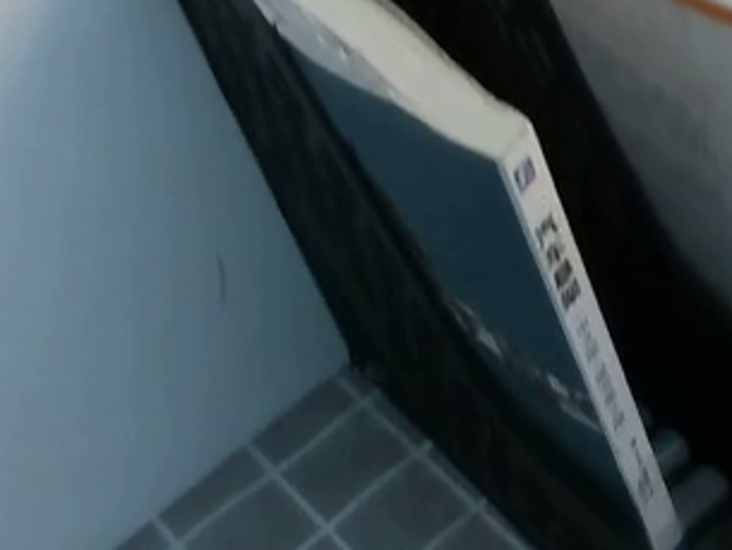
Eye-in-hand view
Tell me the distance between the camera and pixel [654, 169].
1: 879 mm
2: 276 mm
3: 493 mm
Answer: 3
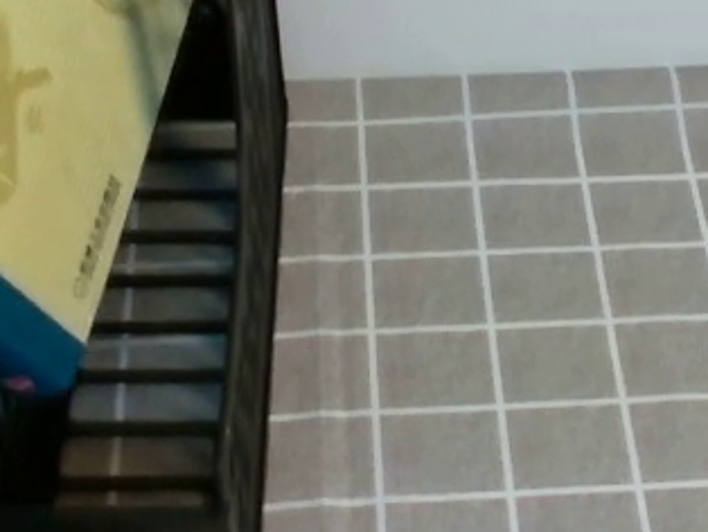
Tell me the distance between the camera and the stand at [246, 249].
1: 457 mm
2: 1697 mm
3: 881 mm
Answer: 1
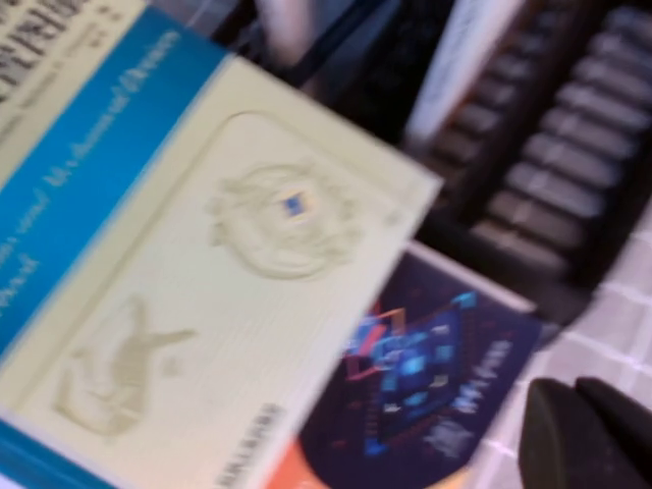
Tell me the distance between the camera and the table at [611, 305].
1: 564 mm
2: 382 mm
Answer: 2
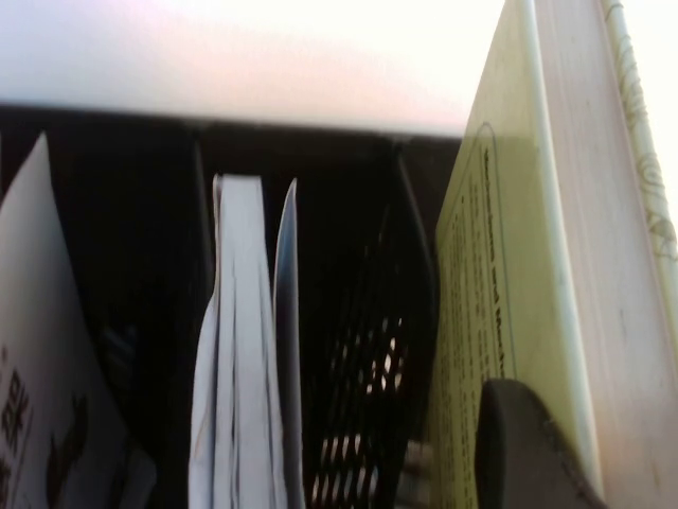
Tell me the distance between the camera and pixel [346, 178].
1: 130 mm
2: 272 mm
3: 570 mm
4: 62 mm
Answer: 2
